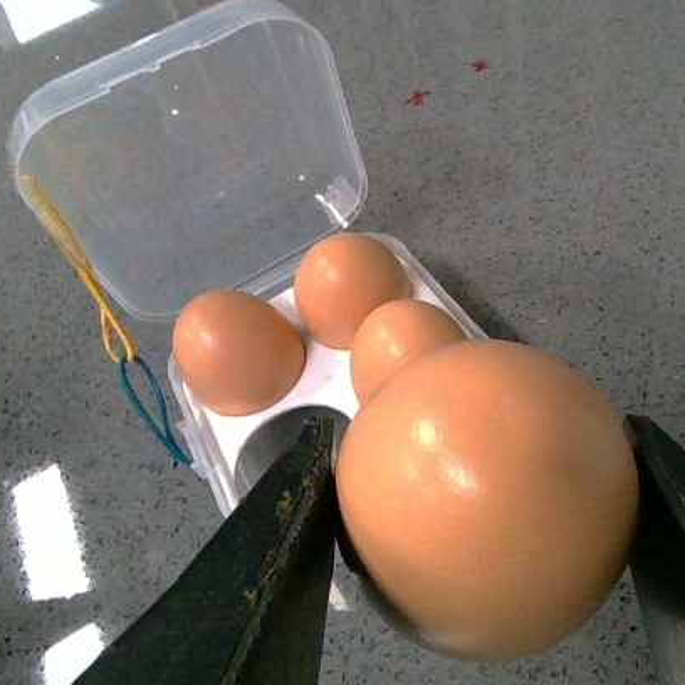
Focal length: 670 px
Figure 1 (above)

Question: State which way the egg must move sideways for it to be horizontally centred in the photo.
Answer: left

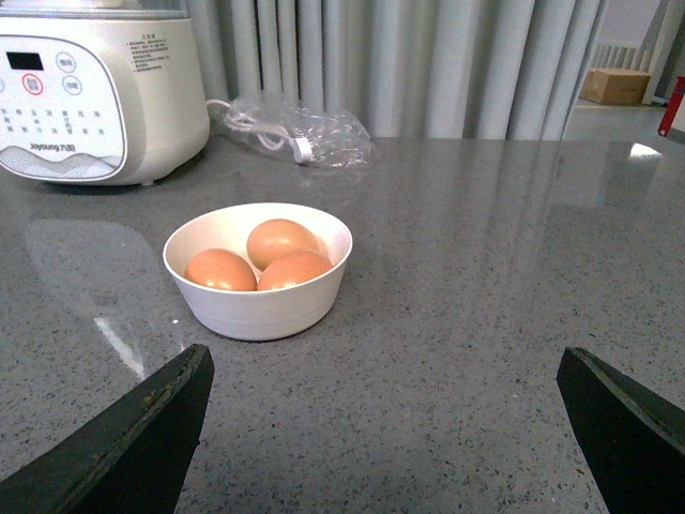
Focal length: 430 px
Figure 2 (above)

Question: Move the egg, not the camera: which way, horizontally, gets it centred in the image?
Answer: right

